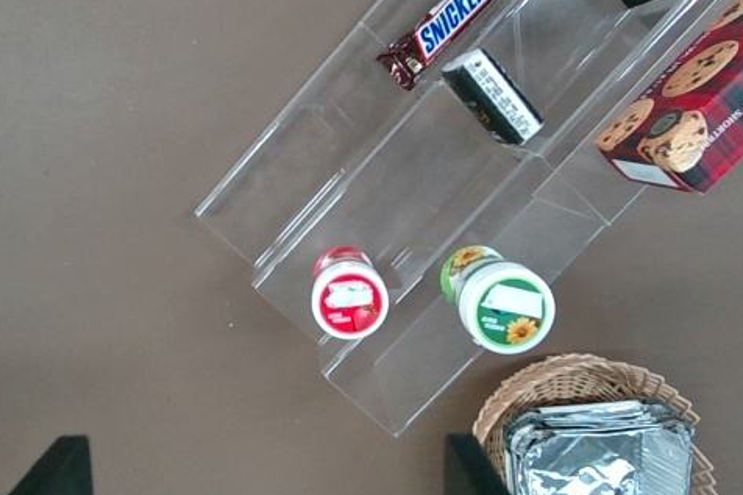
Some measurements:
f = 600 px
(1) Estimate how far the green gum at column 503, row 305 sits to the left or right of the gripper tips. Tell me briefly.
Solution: From here, 0.126 m to the right.
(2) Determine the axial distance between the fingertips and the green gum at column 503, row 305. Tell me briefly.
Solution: 0.209 m from the fingertips.
